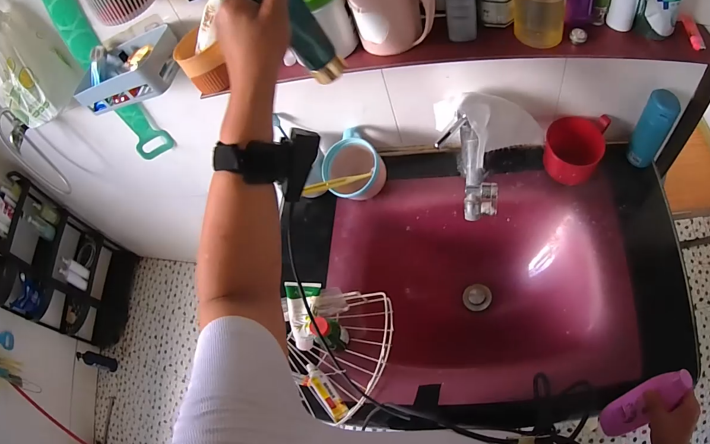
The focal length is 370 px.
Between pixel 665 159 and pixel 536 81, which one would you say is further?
pixel 665 159

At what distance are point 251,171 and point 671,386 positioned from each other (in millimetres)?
549

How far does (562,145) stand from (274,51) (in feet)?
1.85

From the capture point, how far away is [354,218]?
689mm

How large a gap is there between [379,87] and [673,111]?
51.5 cm

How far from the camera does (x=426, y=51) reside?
1.323ft

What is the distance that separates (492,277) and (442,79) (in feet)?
1.29

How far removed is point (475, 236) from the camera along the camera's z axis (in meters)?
0.67

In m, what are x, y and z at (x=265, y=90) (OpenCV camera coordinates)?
(-0.080, -0.111, 0.296)

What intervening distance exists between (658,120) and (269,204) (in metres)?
0.60

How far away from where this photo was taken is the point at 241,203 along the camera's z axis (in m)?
0.31

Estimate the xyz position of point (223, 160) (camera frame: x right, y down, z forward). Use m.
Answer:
(-0.116, -0.050, 0.301)

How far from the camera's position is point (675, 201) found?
1.12m

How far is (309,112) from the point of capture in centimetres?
65.3

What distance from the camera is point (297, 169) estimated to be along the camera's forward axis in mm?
357

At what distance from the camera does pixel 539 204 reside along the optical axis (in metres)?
0.62

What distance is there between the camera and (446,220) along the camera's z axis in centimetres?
68.1

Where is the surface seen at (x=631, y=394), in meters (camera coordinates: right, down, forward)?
(0.370, 0.263, 0.360)

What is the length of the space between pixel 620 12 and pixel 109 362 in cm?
230.8
